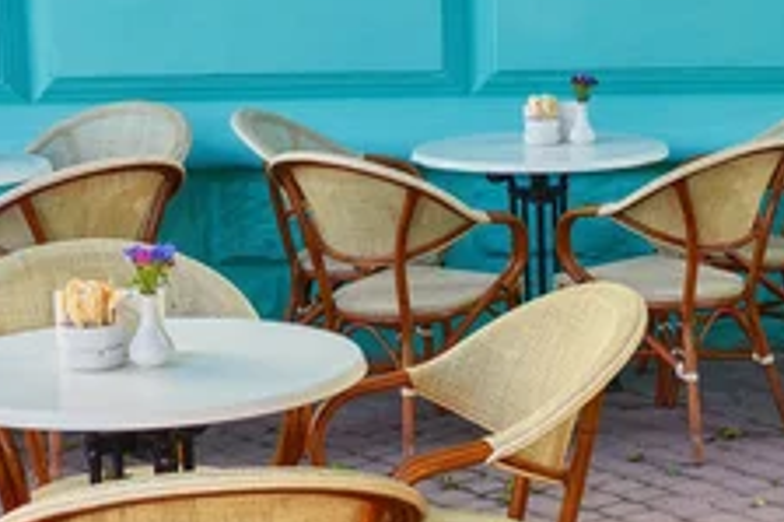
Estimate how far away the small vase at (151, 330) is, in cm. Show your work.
Edges: (146, 293), (152, 368)
Real size ~ 12.5 cm
Apparent size = sqrt((152 - 146)**2 + (368 - 293)**2) = 75 px
Focal length ~ 2260 px
Distance from the camera = focal length * real size / apparent size = 2260 * 12.5 / 75 = 376.7 cm
